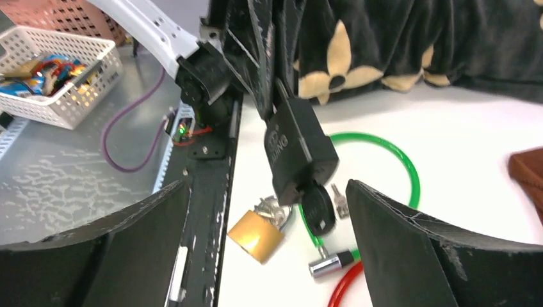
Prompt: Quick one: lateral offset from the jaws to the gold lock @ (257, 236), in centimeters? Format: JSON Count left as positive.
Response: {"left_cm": 1.7}

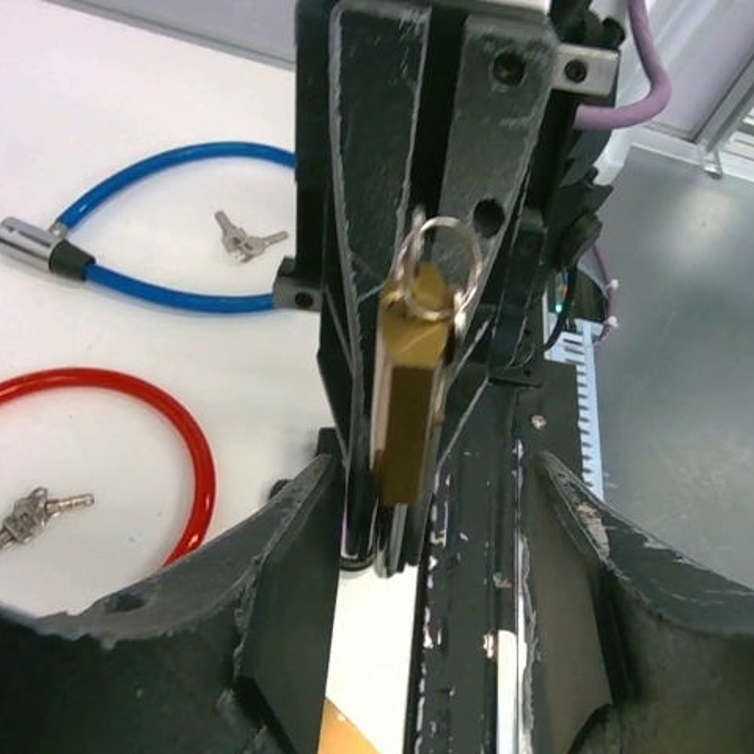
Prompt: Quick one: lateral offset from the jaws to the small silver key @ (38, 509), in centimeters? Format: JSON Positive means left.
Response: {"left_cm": 22.7}

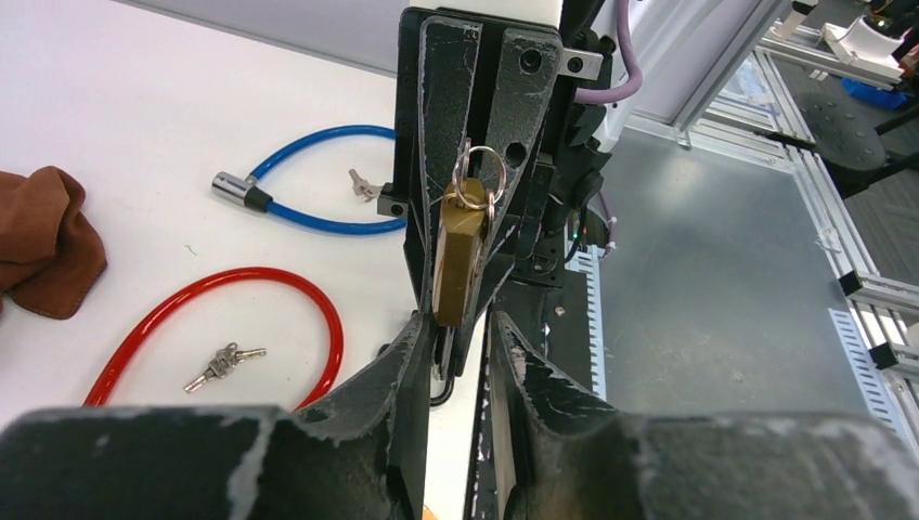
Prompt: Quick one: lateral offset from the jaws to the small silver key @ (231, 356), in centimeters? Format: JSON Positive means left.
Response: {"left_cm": 20.5}

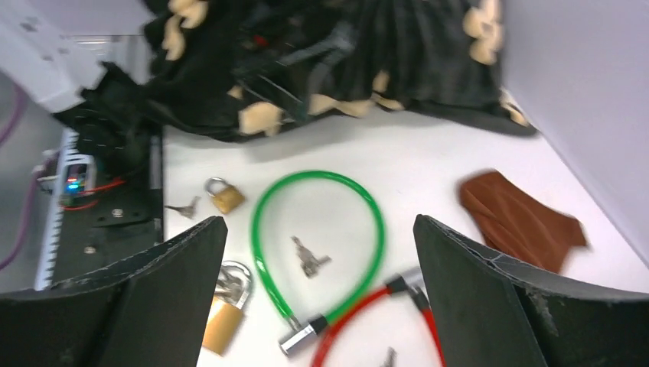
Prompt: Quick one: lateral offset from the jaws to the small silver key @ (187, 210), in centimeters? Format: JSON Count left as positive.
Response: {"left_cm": 18.3}

